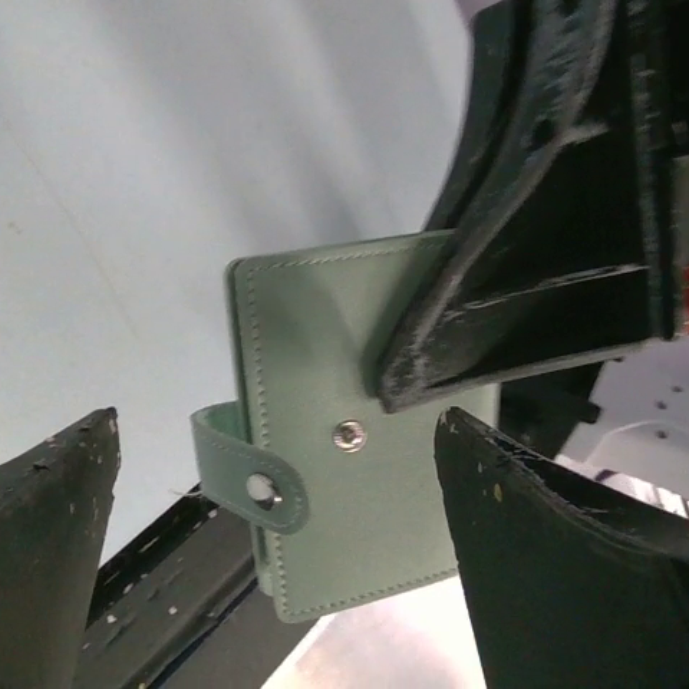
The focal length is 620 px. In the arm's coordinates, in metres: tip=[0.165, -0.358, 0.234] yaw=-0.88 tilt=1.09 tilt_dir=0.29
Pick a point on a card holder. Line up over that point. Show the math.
Card holder: at (313, 462)
Going straight down, the gripper lands at: (245, 422)
Error right in the picture ≈ 0.020 m
Error up in the picture ≈ -0.011 m
Picture right, in the arm's axes = (cos(yaw), sin(yaw)) = (cos(-0.88), sin(-0.88)) = (0.637, -0.771)
Picture up, in the arm's axes = (-sin(yaw), cos(yaw)) = (0.771, 0.637)
Move = error right × picture right + error up × picture up = 0.020 × (0.637, -0.771) + (-0.011) × (0.771, 0.637) = (0.004, -0.022) m
New position = tip + move = (0.165, -0.358) + (0.004, -0.022) = (0.169, -0.380) m
Distance to move = √(0.004² + (-0.022)²) = 0.022 m
Lined up before moving (within 0.02 m)? 0.022 ≥ 0.02, so no
